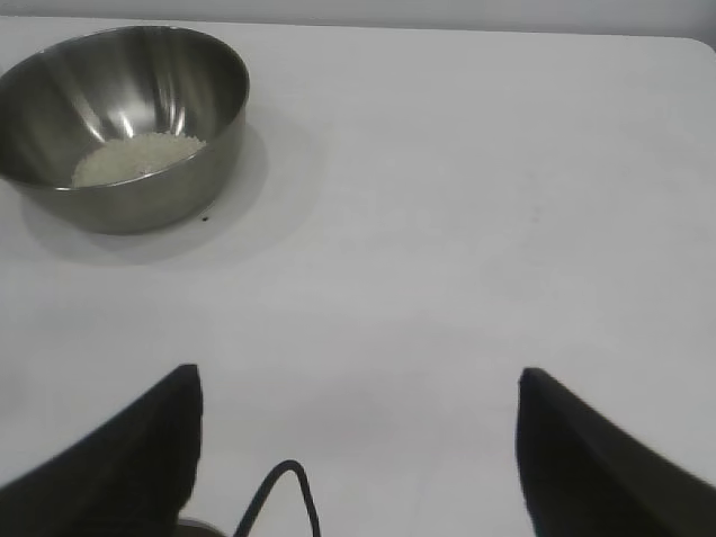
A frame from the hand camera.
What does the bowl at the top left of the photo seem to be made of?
Shiny grey metal
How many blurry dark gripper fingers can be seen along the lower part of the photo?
There are two blurry dark gripper fingers.
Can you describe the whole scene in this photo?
A shiny metal bowl holding some pale, grainy material sits at the top left of a mostly bare white surface. Two dark, out-of-focus gripper fingers reach in from the lower corners. Between them, at the bottom edge, are a thin, bent black strip and part of a dark curved rim.
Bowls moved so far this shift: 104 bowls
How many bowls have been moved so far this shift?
So far this shift, 104 bowls have been moved.
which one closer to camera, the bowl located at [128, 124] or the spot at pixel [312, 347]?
the spot at pixel [312, 347]
